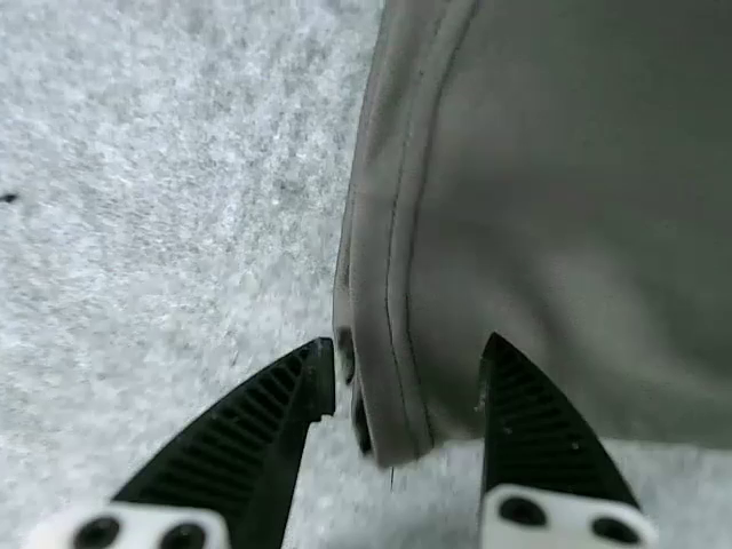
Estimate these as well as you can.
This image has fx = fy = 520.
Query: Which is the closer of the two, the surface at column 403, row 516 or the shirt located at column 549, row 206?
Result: The shirt located at column 549, row 206 is nearer the lens.
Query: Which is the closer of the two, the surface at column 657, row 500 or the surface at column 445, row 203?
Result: The surface at column 445, row 203 is nearer the lens.
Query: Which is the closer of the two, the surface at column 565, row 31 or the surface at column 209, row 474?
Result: The surface at column 209, row 474 is nearer the lens.
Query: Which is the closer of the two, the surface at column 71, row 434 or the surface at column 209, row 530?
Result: The surface at column 209, row 530 is nearer the lens.
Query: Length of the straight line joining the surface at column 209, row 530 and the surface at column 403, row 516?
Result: Roughly 19.3 cm in a straight line.
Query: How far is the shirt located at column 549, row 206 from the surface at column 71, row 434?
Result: Roughly 20.3 cm in a straight line.
